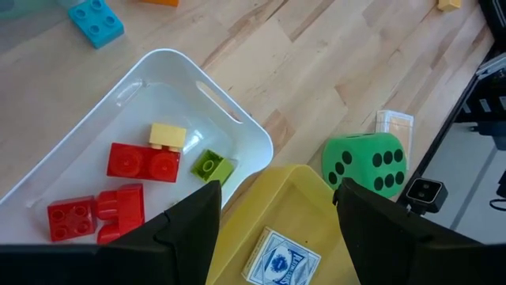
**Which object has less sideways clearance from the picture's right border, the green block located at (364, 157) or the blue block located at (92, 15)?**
the green block

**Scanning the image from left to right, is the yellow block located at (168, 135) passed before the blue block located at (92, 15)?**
no

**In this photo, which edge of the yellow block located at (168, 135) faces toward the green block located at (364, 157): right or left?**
right

